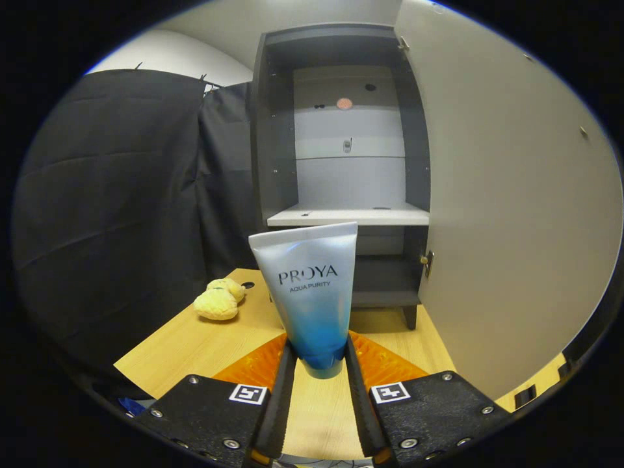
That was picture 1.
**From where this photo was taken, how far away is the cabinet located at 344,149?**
60.0 cm, roughly.

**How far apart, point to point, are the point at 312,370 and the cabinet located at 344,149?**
It's about 63.6 cm.

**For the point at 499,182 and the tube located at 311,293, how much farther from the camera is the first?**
6.3 cm behind.

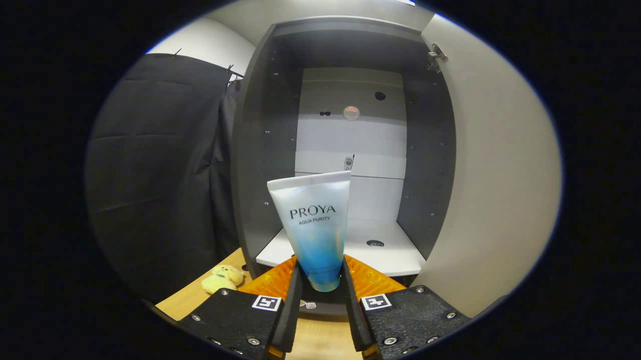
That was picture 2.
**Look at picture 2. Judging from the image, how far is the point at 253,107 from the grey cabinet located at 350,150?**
Close to 30.9 cm.

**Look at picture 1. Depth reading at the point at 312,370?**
11.4 cm from the camera.

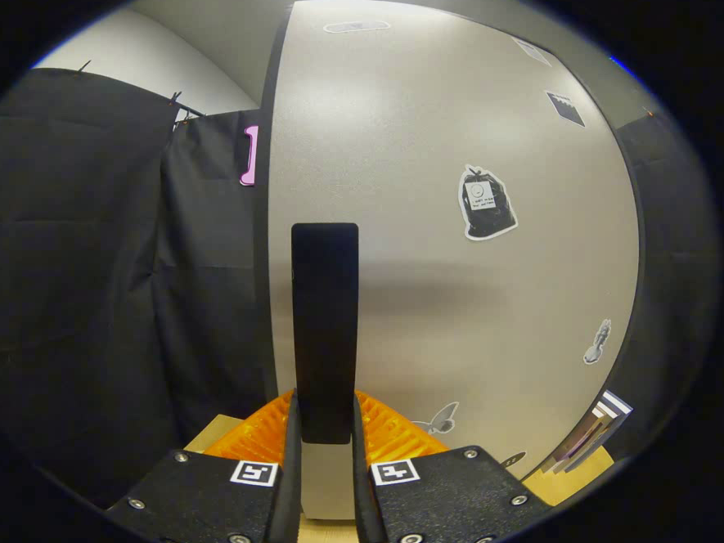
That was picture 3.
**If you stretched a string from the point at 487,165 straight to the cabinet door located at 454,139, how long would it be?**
2.9 cm or so.

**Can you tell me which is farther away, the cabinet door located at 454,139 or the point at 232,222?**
Probably the point at 232,222.

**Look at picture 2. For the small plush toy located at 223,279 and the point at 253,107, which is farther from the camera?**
The small plush toy located at 223,279 is the more distant one.

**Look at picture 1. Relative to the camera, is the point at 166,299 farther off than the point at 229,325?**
yes

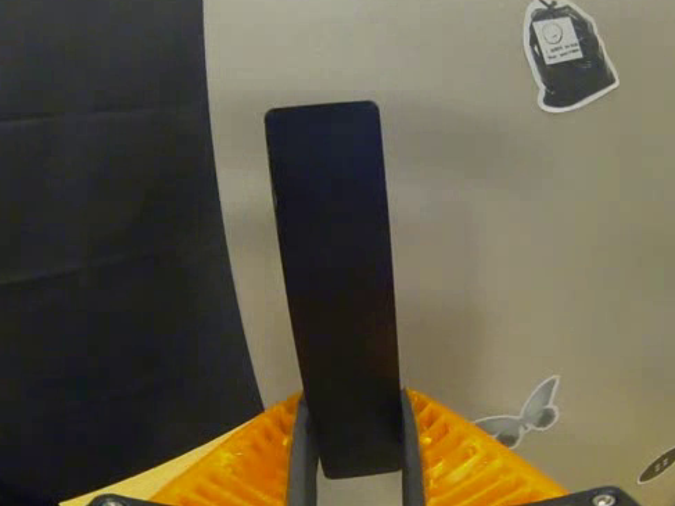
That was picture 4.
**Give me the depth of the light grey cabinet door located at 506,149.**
It's 15.2 cm away.

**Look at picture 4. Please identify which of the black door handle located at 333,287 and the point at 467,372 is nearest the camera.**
Looks like the black door handle located at 333,287.

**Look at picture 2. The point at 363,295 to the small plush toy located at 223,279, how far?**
Somewhere around 56.2 cm.

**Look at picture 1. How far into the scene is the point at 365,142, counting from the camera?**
It's 58.3 cm away.

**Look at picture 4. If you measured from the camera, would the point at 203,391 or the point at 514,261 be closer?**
That would be the point at 514,261.

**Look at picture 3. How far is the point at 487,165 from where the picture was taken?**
It's 15.2 cm away.

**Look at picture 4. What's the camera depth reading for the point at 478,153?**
That's 15.3 cm.

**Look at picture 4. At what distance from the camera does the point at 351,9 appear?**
I'd say 13.8 cm.

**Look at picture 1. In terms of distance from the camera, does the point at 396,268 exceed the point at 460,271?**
yes

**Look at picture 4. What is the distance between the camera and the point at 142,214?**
About 100.3 cm.

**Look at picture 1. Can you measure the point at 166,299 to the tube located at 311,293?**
100.1 cm

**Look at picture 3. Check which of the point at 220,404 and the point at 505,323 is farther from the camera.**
The point at 220,404, it's more distant.

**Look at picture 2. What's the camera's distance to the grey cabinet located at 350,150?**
Roughly 46.5 cm.

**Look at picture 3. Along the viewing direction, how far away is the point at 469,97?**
Estimated at 14.6 cm.

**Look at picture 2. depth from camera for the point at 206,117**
Looks like 68.6 cm.

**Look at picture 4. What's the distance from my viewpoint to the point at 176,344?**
It's roughly 110.1 cm from the lens.

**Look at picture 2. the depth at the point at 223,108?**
Maybe 74.2 cm.

